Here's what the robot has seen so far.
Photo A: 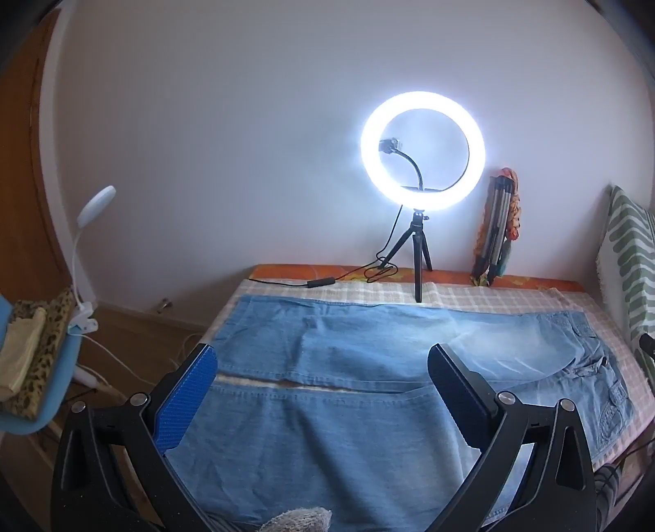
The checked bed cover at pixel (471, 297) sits 21.7 inches from the camera.
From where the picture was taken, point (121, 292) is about 37.8 inches away.
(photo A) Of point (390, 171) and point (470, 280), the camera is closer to point (390, 171).
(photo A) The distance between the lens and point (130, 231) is 30.1 inches.
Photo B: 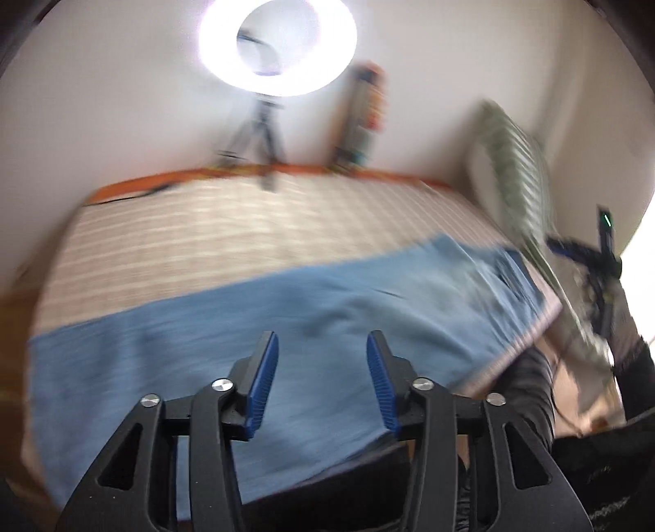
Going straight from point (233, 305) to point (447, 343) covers 11.4 inches.
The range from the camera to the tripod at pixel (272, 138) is 21.2 inches.
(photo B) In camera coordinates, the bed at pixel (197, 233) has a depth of 14.1 inches.
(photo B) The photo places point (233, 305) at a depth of 11.2 inches.
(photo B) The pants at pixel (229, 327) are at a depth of 10.4 inches.
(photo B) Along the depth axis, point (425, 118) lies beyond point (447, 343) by 13.5 inches.
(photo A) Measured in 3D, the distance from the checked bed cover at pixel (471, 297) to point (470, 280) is 3.5 inches.
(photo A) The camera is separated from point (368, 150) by 18.2 inches.
